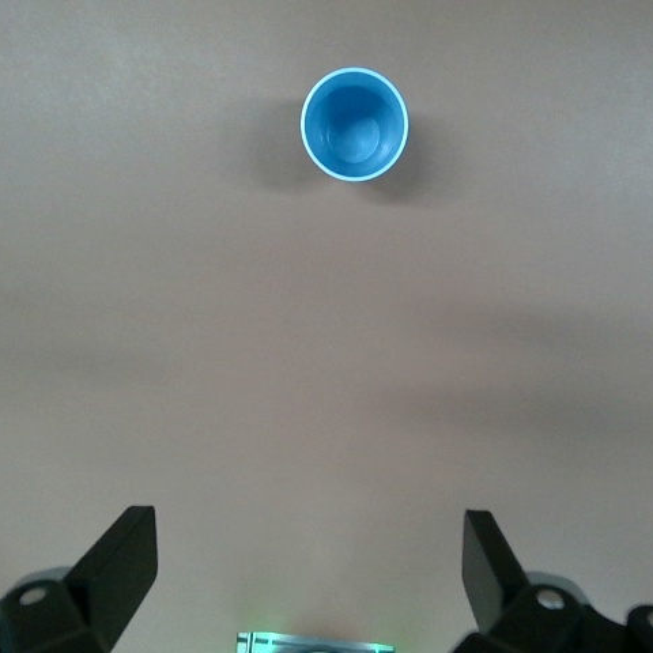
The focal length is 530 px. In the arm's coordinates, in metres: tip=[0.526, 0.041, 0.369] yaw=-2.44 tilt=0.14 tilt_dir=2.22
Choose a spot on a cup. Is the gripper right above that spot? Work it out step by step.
Cup: at (354, 124)
Spot straight below the gripper: (336, 294)
Error right in the picture ≈ 0.019 m
Error up in the picture ≈ 0.157 m
Picture right, in the arm's axes = (cos(yaw), sin(yaw)) = (cos(-2.44), sin(-2.44)) = (-0.764, -0.645)
Picture up, in the arm's axes = (-sin(yaw), cos(yaw)) = (0.645, -0.764)
Move = error right · picture right + error up · picture up = 0.019 · (-0.764, -0.645) + 0.157 · (0.645, -0.764) = (0.087, -0.132) m
Goal = tip + move = (0.526, 0.041) + (0.087, -0.132) = (0.613, -0.091) m
Distance to move = √(0.087² + (-0.132)²) = 0.158 m
Lined up (within 0.02 m)? 0.158 ≥ 0.02, so no
